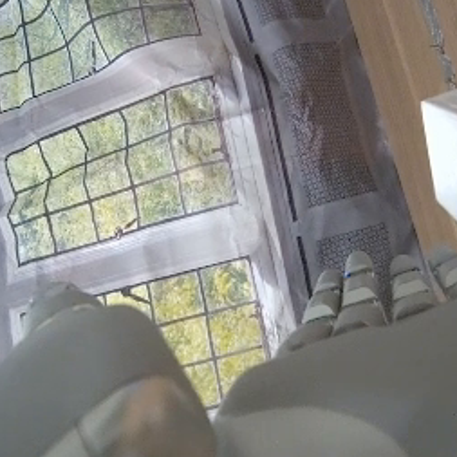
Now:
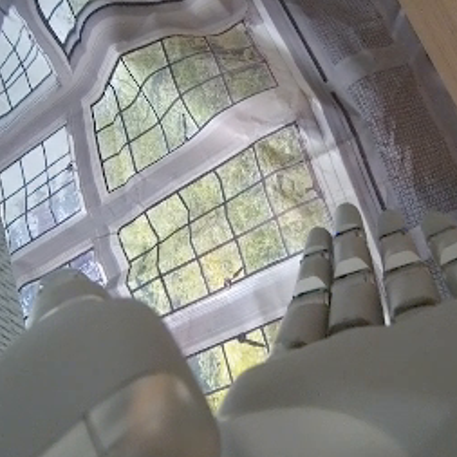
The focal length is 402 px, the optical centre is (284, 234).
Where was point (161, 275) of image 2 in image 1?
[48, 213]
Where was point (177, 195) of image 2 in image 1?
[77, 131]
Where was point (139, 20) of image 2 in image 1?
out of view
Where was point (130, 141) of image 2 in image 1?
[32, 60]
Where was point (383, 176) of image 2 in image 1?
[292, 150]
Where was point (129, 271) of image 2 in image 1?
[13, 204]
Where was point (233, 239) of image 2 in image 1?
[131, 188]
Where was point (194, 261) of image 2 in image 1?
[85, 203]
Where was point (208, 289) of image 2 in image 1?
[97, 236]
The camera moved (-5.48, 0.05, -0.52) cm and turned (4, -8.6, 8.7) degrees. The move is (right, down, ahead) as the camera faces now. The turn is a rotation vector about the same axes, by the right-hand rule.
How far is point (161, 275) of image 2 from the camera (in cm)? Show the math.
Same point in image 1: (48, 213)
Lens distortion: small
Corrected for the turn = (48, 213) rotated by (-4, 8.6, -8.7) degrees = (124, 271)
Parallax in x = 124 - 161 = -37 px
Pixels from centre = 124 - 284 = -160 px
Depth = (focal length * move right - pixels from centre * move ahead) / parallax = (402 * (-5.48) - (-160) * (-0.52)) / (-37) = (-2202.96 - 83.2) / (-37) = -2286.16 / (-37) = 61.8 cm
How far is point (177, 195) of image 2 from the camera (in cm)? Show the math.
Same point in image 1: (77, 131)
Lens distortion: small, but non-square pixels can throw off triangulation
Estimated depth ≈ 62.1 cm
